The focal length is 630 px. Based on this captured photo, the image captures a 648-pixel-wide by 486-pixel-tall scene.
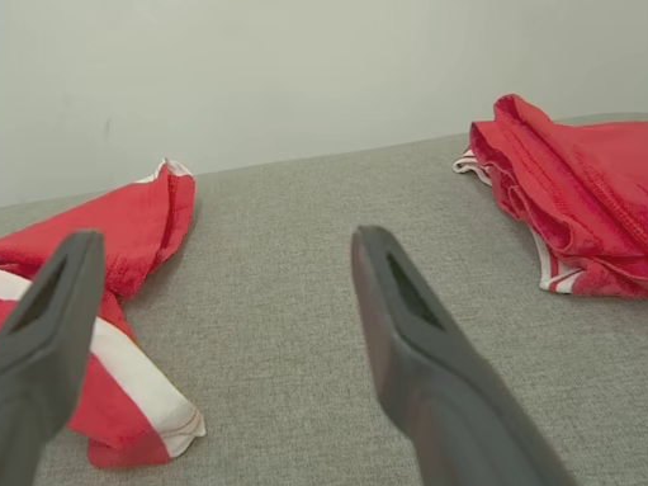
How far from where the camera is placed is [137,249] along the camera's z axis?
31.5 cm

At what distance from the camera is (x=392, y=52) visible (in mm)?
602

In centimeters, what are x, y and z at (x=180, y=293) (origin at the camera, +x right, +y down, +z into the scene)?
(-7.5, 2.6, 32.4)

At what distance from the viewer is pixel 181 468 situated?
23.8 centimetres

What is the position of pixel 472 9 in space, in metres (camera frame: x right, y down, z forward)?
(0.138, -0.219, 0.589)

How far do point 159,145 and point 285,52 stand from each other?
0.530ft

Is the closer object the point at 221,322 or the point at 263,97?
the point at 221,322

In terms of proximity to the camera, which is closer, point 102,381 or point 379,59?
point 102,381

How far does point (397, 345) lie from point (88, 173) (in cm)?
60.9

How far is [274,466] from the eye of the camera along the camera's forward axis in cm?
23.7

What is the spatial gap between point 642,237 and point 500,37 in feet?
1.220

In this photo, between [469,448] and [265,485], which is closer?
[469,448]

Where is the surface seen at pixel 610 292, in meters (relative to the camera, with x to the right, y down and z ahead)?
(0.122, 0.020, 0.290)

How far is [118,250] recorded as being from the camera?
315 mm

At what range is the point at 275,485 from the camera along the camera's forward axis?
23.1cm

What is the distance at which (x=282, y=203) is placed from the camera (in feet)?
1.320

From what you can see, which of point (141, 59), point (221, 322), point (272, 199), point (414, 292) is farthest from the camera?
point (141, 59)

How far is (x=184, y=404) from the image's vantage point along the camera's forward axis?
23.0cm

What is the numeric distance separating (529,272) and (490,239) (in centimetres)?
3.3

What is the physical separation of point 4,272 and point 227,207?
0.555 feet

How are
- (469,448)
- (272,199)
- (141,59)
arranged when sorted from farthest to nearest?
(141,59) → (272,199) → (469,448)

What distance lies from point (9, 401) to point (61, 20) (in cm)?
57.7

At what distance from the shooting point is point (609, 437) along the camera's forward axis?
24.0 cm
